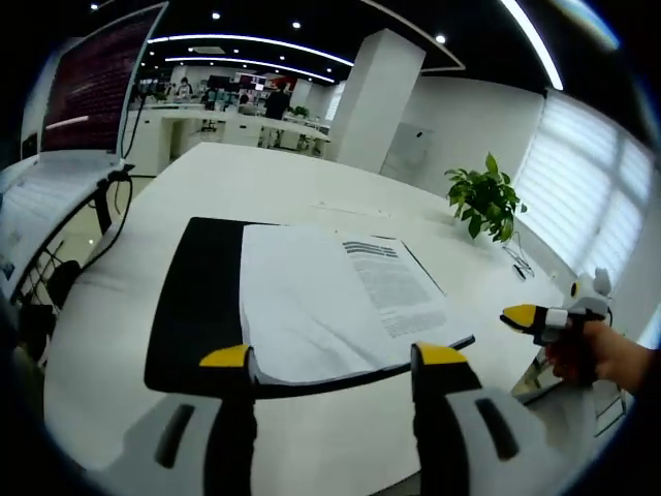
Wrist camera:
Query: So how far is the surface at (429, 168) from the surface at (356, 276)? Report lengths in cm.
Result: Looks like 316 centimeters.
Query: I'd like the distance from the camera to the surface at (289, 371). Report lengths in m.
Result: It's roughly 0.20 meters from the lens.
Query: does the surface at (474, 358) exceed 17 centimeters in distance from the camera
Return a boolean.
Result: True
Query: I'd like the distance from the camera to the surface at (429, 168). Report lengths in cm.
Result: About 290 centimeters from the camera.
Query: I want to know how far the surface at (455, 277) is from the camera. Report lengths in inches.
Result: Its depth is about 19 inches.
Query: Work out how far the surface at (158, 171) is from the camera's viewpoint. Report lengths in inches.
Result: Its depth is about 70 inches.
